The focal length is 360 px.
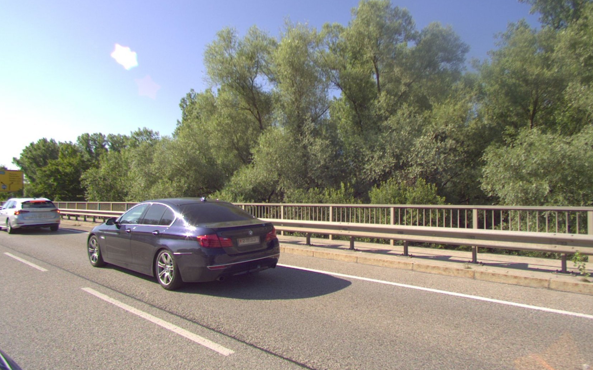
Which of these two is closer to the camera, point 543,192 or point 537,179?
point 543,192

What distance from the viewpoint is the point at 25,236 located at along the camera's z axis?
48.7 ft

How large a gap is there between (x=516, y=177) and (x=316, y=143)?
1009 cm

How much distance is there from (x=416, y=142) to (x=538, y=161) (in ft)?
20.3

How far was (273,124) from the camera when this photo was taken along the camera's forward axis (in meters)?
26.4

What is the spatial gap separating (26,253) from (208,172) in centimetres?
1465

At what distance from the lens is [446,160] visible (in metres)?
17.6

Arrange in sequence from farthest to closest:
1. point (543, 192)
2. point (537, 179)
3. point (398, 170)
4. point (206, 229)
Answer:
point (398, 170) → point (537, 179) → point (543, 192) → point (206, 229)

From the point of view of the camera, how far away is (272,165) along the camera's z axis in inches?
802

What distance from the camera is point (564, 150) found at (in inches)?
471

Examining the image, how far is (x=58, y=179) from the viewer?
44587mm

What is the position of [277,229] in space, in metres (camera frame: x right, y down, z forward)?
(-0.31, 0.69, 5.79)

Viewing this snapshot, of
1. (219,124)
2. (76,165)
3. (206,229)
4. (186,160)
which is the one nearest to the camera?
(206,229)

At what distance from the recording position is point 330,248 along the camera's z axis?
30.3 ft

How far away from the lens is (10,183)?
4481 cm

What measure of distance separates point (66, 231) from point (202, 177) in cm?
806

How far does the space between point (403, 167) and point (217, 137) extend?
513 inches

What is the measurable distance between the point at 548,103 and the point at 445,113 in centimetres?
638

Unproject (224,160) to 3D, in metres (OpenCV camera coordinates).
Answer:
(-5.84, -1.95, 29.05)

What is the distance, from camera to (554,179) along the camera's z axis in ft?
42.1

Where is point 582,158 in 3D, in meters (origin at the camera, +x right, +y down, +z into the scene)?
(9.75, -0.88, 12.35)

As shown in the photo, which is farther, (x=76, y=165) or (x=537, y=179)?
(x=76, y=165)

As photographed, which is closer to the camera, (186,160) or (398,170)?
(398,170)
